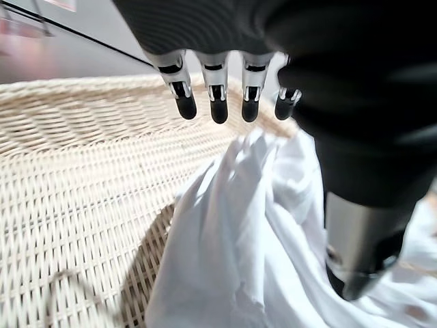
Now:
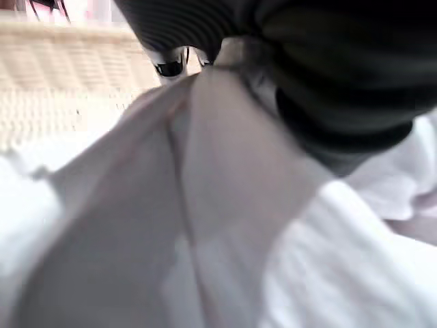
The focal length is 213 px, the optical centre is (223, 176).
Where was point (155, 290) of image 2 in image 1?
out of view
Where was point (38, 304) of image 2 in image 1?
out of view
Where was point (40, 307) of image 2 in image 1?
out of view
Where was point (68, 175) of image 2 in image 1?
[175, 270]
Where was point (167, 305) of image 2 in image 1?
out of view
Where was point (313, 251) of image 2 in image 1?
out of view
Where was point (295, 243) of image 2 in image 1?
out of view
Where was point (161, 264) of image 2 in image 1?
out of view
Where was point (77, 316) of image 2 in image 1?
out of view
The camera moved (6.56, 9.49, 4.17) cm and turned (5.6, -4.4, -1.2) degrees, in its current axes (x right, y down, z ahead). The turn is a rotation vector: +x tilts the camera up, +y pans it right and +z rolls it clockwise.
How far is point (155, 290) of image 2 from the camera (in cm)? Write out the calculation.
In image 1: out of view, so can't triangulate
Estimated depth ≈ 10.6 cm
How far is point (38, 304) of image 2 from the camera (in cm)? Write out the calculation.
In image 1: out of view, so can't triangulate
Estimated depth ≈ 10.3 cm
